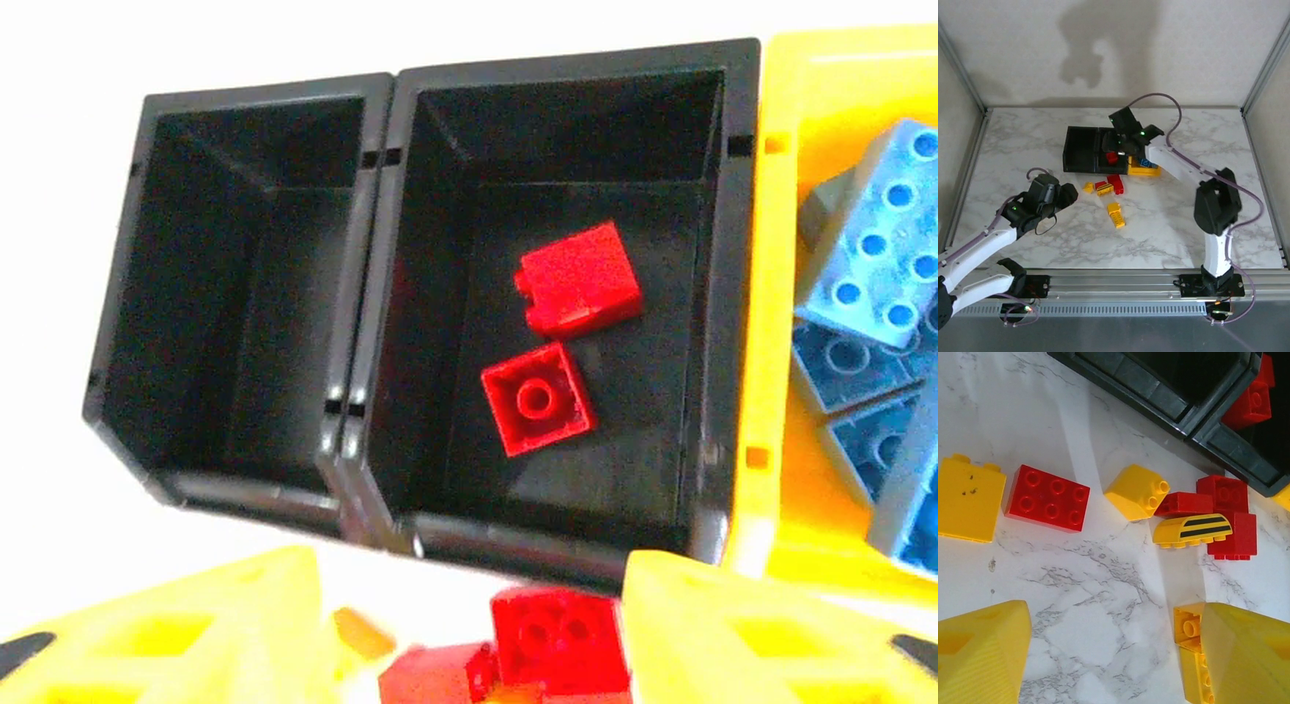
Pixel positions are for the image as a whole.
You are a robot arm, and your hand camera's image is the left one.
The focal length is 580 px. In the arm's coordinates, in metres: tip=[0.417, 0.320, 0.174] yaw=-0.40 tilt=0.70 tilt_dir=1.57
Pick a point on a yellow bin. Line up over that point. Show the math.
Yellow bin: at (775, 292)
Where the gripper would land: (587, 520)
Error right in the picture: about 0.062 m
Error up in the picture: about 0.065 m
Picture right, in the arm's axes = (cos(yaw), sin(yaw)) = (cos(-0.40), sin(-0.40)) = (0.921, -0.389)
Picture up, in the arm's axes = (-sin(yaw), cos(yaw)) = (0.389, 0.921)
Move = error right * picture right + error up * picture up = 0.062 * (0.921, -0.389) + 0.065 * (0.389, 0.921) = (0.082, 0.036) m
Goal = tip + move = (0.417, 0.320) + (0.082, 0.036) = (0.499, 0.356) m
Length of the move = sqrt(0.082^2 + 0.036^2) = 0.090 m
Lined up to begin with (within 0.02 m)? 0.090 >= 0.02, so no
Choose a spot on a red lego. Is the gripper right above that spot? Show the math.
Red lego: at (558, 639)
Where the gripper would land: (587, 520)
Error right in the picture: about -0.012 m
Error up in the picture: about -0.043 m
Picture right, in the arm's axes = (cos(yaw), sin(yaw)) = (cos(-0.40), sin(-0.40)) = (0.921, -0.389)
Picture up, in the arm's axes = (-sin(yaw), cos(yaw)) = (0.389, 0.921)
Move = error right * picture right + error up * picture up = -0.012 * (0.921, -0.389) + (-0.043) * (0.389, 0.921) = (-0.028, -0.035) m
Goal = tip + move = (0.417, 0.320) + (-0.028, -0.035) = (0.389, 0.285) m
Length of the move = sqrt((-0.028)^2 + (-0.035)^2) = 0.045 m
Lined up (within 0.02 m)? 0.045 >= 0.02, so no
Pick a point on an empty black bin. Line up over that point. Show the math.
Empty black bin: at (242, 292)
Where the gripper would land: (587, 520)
Error right in the picture: about -0.174 m
Error up in the picture: about 0.110 m
Picture right, in the arm's axes = (cos(yaw), sin(yaw)) = (cos(-0.40), sin(-0.40)) = (0.921, -0.389)
Picture up, in the arm's axes = (-sin(yaw), cos(yaw)) = (0.389, 0.921)
Move = error right * picture right + error up * picture up = -0.174 * (0.921, -0.389) + 0.110 * (0.389, 0.921) = (-0.117, 0.169) m
Goal = tip + move = (0.417, 0.320) + (-0.117, 0.169) = (0.300, 0.489) m
Length of the move = sqrt((-0.117)^2 + 0.169^2) = 0.206 m
Lined up to begin with (within 0.02 m)? 0.206 >= 0.02, so no
